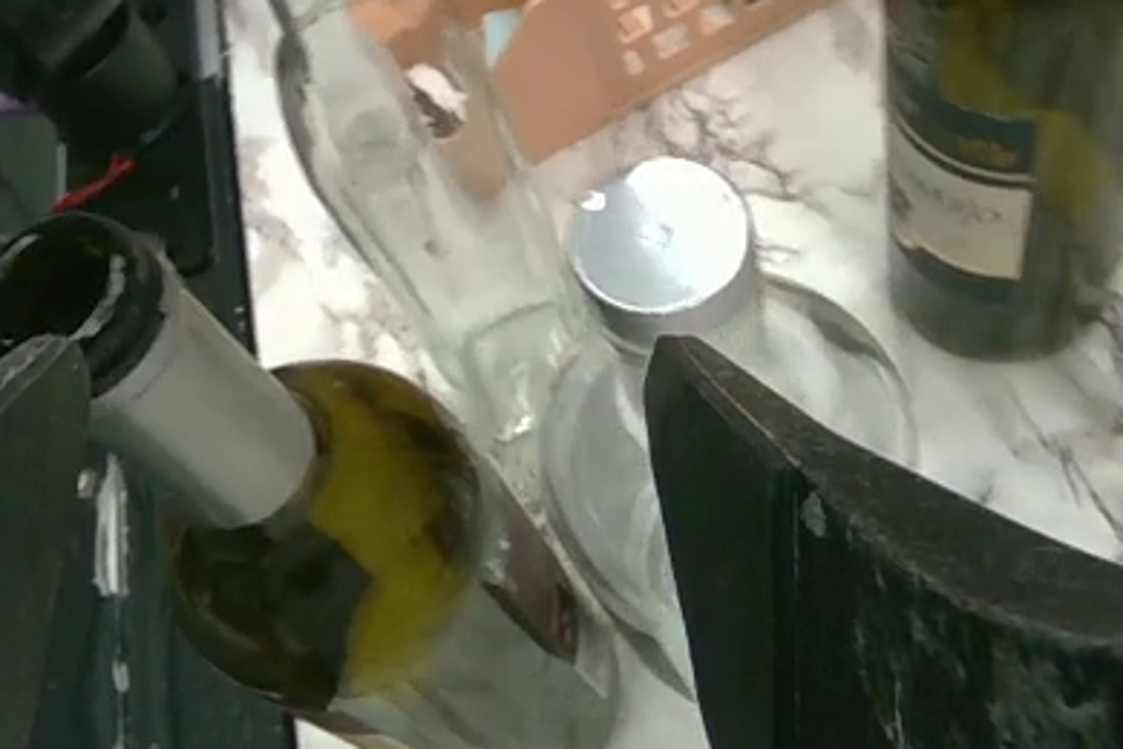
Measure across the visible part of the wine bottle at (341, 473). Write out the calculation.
Real span: about 6.8 cm
Edges: (173, 603), (435, 401)
Span in the image = sqrt((435 - 173)^2 + (603 - 401)^2) = 331 px
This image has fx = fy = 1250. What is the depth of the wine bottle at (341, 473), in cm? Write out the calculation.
Distance = focal length * real span / span in the image = 1250 * 6.8 / 331 = 25.7 cm
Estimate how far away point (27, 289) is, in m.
0.189
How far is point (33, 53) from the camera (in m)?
0.495
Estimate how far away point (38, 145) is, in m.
0.621
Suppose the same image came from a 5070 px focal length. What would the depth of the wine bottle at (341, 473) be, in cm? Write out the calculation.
Distance = focal length * real span / span in the image = 5070 * 6.8 / 331 = 104.2 cm
